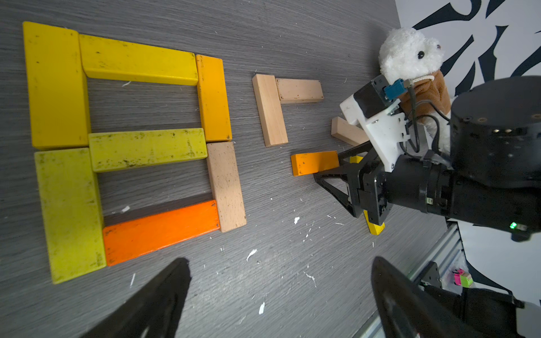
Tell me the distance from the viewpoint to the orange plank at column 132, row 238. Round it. I'd say 0.16 meters.
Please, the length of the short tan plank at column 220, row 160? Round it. Roughly 0.09 meters.
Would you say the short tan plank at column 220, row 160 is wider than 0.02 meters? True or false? true
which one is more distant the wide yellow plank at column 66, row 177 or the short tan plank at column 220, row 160 I think the short tan plank.
